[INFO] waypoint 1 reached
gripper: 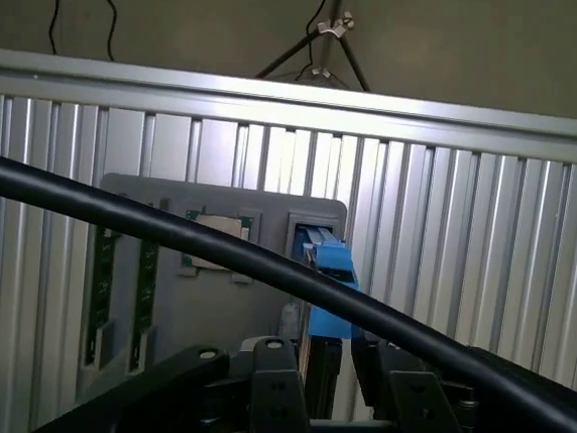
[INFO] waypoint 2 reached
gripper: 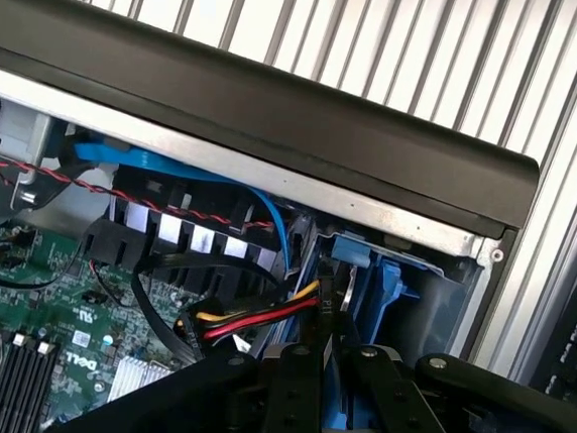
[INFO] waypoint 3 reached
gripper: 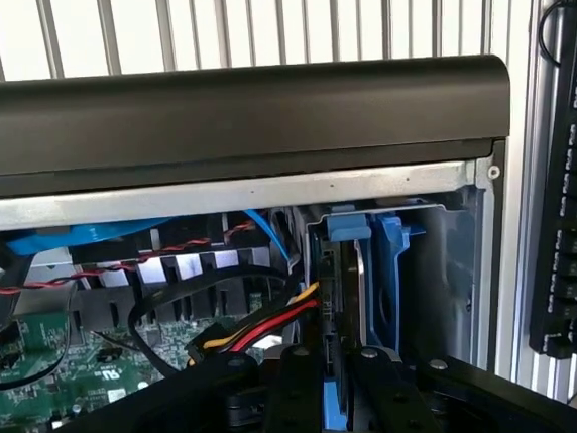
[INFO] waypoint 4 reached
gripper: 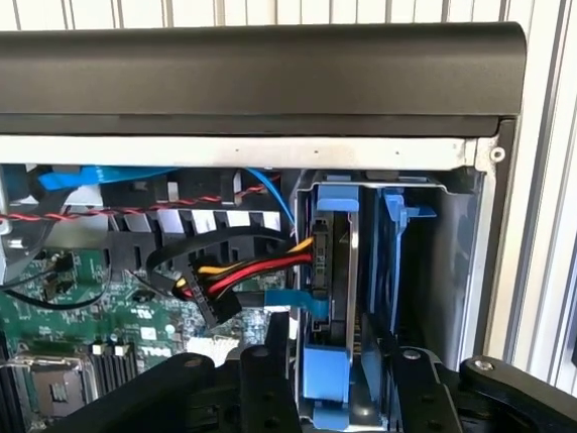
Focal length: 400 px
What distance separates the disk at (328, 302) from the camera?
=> It's roughly 0.173 m from the lens.
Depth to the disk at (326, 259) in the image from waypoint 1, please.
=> Maybe 0.173 m.
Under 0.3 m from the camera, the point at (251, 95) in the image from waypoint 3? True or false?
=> True
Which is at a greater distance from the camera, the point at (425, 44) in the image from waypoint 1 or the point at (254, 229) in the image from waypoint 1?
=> The point at (425, 44) in the image from waypoint 1 is further away.
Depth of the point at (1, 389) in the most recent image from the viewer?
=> Roughly 0.388 m.
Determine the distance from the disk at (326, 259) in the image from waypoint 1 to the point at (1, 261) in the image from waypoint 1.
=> It comes to 0.317 m.
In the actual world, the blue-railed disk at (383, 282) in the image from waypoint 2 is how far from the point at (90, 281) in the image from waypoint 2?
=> 0.248 m
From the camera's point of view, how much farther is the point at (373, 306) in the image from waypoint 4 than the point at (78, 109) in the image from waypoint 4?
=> That's about 0.066 m.
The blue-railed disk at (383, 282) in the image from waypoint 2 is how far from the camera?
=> About 0.196 m.
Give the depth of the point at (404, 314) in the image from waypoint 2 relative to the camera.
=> The camera is 0.228 m from the point at (404, 314) in the image from waypoint 2.
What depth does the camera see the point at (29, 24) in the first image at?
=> The camera is 1.174 m from the point at (29, 24) in the first image.
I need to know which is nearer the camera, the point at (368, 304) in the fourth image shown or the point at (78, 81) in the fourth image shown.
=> The point at (78, 81) in the fourth image shown, by the look of it.
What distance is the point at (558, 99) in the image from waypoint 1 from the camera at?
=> Estimated at 1.208 m.
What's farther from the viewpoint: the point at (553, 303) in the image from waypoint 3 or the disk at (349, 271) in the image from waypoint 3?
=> The point at (553, 303) in the image from waypoint 3 is further away.
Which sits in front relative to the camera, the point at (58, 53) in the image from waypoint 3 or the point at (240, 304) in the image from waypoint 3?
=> The point at (240, 304) in the image from waypoint 3 is closer to the camera.
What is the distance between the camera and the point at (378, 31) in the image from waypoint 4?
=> That's 0.132 m.
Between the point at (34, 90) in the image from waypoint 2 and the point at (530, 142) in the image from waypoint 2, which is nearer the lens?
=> The point at (34, 90) in the image from waypoint 2 is in front.
